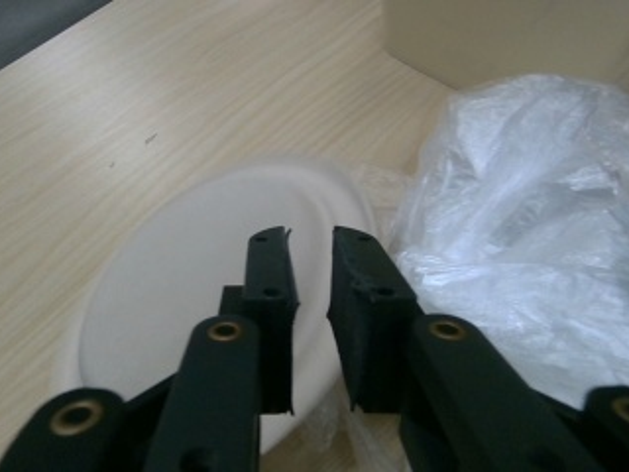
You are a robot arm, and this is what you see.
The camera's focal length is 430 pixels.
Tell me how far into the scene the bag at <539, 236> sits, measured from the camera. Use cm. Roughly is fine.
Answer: Its depth is about 16cm.
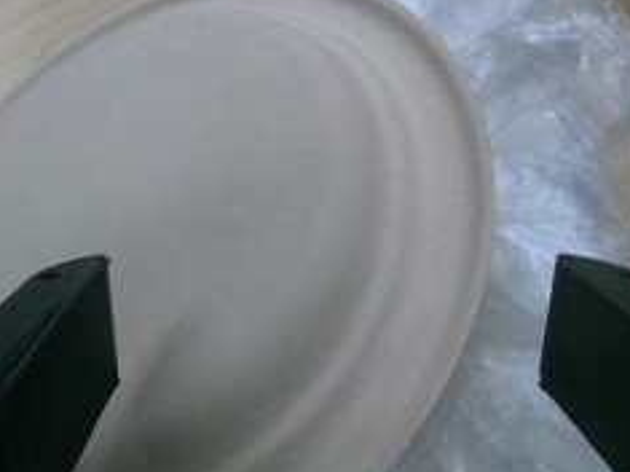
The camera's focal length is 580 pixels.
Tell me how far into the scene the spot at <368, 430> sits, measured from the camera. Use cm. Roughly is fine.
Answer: Its depth is about 9cm.
